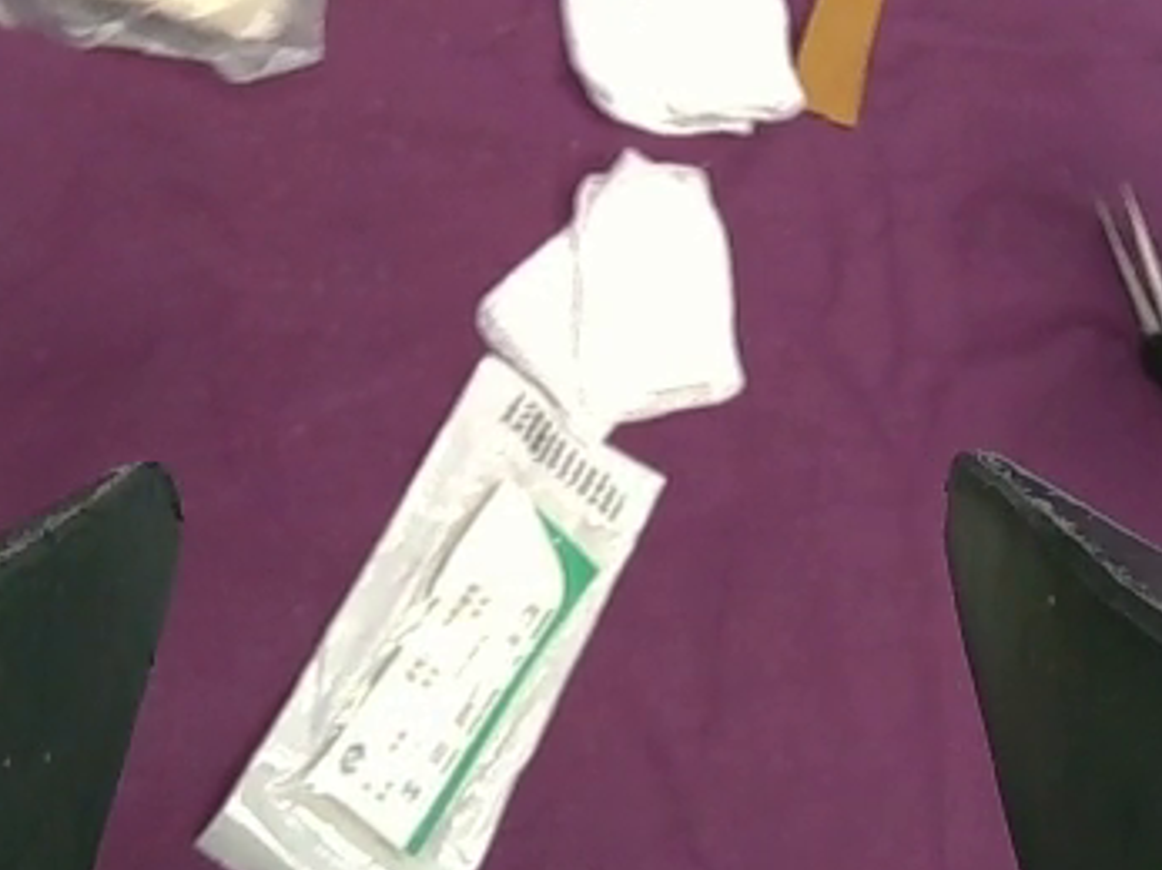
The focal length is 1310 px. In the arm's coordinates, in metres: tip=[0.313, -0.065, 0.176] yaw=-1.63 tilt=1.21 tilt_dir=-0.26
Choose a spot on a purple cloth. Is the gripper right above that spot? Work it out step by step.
Purple cloth: pixel (45, 262)
Where the gripper would land: (233, 578)
Offset right in the image ≈ -0.046 m
Offset up in the image ≈ 0.064 m
Image right, in the arm's axes = (cos(yaw), sin(yaw)) = (cos(-1.63), sin(-1.63)) = (-0.059, -0.998)
Image up, in the arm's axes = (-sin(yaw), cos(yaw)) = (0.998, -0.059)
Move = offset right × image right + offset up × image up = -0.046 × (-0.059, -0.998) + 0.064 × (0.998, -0.059) = (0.067, 0.042) m
Target = tip + move = (0.313, -0.065) + (0.067, 0.042) = (0.380, -0.023) m
Length of the move = √(0.067² + 0.042²) = 0.079 m
Lined up (within 0.02 m)? 0.079 ≥ 0.02, so no
